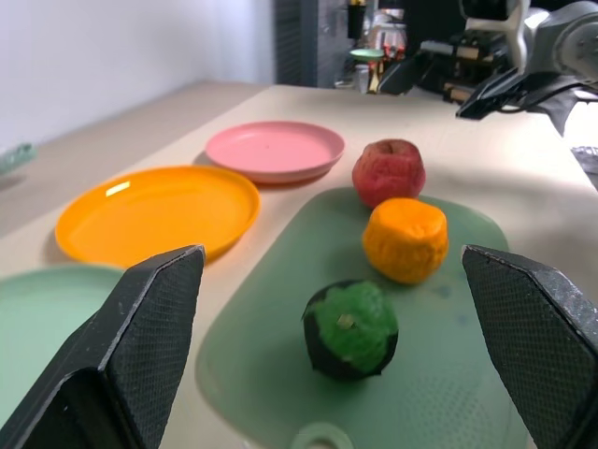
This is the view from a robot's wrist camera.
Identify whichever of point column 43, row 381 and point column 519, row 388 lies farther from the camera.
point column 519, row 388

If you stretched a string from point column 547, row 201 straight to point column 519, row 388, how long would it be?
approx. 42.3 centimeters

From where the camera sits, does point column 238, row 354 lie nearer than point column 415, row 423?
no

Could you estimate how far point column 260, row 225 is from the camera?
approx. 37.4 centimeters

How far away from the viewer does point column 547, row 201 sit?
approx. 41.9 centimeters

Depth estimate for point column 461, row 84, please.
approx. 33.1 centimeters

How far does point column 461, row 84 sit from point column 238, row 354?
approx. 29.7 centimeters

